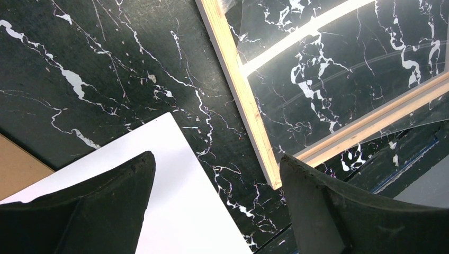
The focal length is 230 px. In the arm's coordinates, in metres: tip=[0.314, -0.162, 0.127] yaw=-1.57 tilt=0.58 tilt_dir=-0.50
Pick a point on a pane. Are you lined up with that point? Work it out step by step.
Pane: at (375, 53)
Going straight down, the gripper lands at: (187, 110)
Gap right in the image ≈ 0.245 m
Gap up in the image ≈ 0.057 m
Image right, in the arm's axes = (cos(yaw), sin(yaw)) = (cos(-1.57), sin(-1.57)) = (0.001, -1.000)
Image up, in the arm's axes = (-sin(yaw), cos(yaw)) = (1.000, 0.001)
Move = gap right × image right + gap up × image up = 0.245 × (0.001, -1.000) + 0.057 × (1.000, 0.001) = (0.057, -0.245) m
Goal = tip + move = (0.314, -0.162) + (0.057, -0.245) = (0.371, -0.407) m
Distance to move = √(0.057² + (-0.245)²) = 0.252 m
Lined up (within 0.02 m)? 0.252 ≥ 0.02, so no
